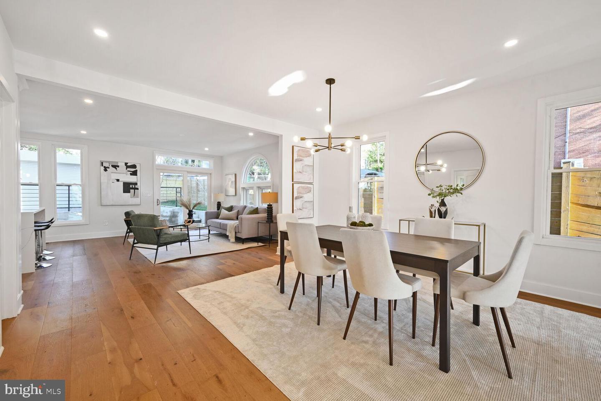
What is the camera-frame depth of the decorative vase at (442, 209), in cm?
333.1
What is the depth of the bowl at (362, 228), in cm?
265.9
